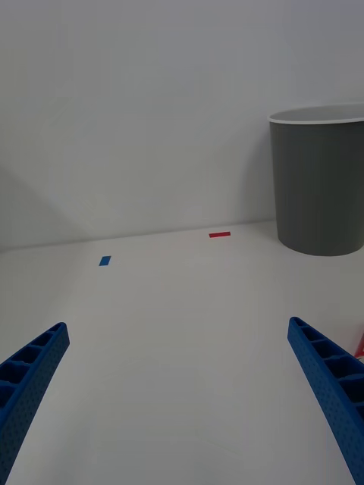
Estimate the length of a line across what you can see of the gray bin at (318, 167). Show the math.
Physical size: about 28.1 cm
Edges: (316, 107), (316, 255)
Size in the image = 255 - 107 = 148 px
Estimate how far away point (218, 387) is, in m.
0.32
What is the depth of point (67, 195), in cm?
64.9
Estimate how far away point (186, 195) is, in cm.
65.2
